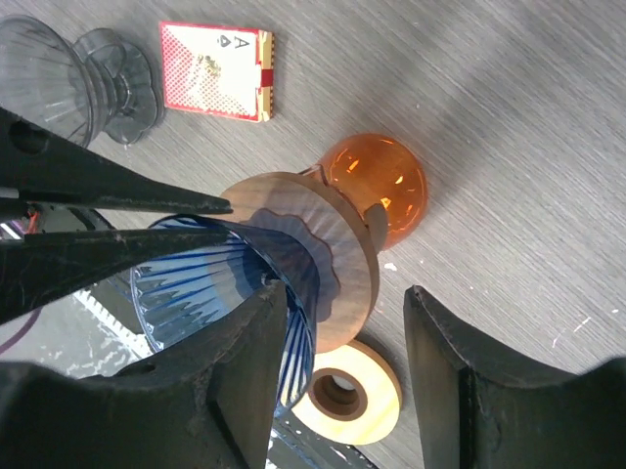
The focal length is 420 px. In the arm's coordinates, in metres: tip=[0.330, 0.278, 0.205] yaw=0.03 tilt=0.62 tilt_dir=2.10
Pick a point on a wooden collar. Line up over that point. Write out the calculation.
Wooden collar: at (335, 254)
Going straight down, the gripper lands at: (429, 185)
Error right in the picture ≈ -0.021 m
Error up in the picture ≈ -0.005 m
Picture right, in the arm's axes = (cos(yaw), sin(yaw)) = (cos(0.03), sin(0.03)) = (1.000, 0.030)
Picture up, in the arm's axes = (-sin(yaw), cos(yaw)) = (-0.030, 1.000)
Move = error right × picture right + error up × picture up = -0.021 × (1.000, 0.030) + (-0.005) × (-0.030, 1.000) = (-0.021, -0.006) m
Target = tip + move = (0.330, 0.278) + (-0.021, -0.006) = (0.309, 0.272) m
Distance to move = √((-0.021)² + (-0.006)²) = 0.022 m
Already lined up (within 0.02 m)? 0.022 ≥ 0.02, so no
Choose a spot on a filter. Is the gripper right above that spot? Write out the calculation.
Filter: at (208, 265)
Going straight down, the gripper lands at: (429, 185)
Error right in the picture ≈ -0.075 m
Error up in the picture ≈ -0.010 m
Picture right, in the arm's axes = (cos(yaw), sin(yaw)) = (cos(0.03), sin(0.03)) = (1.000, 0.030)
Picture up, in the arm's axes = (-sin(yaw), cos(yaw)) = (-0.030, 1.000)
Move = error right × picture right + error up × picture up = -0.075 × (1.000, 0.030) + (-0.010) × (-0.030, 1.000) = (-0.075, -0.012) m
Target = tip + move = (0.330, 0.278) + (-0.075, -0.012) = (0.255, 0.266) m
Distance to move = √((-0.075)² + (-0.012)²) = 0.076 m
Lined up (within 0.02 m)? 0.076 ≥ 0.02, so no
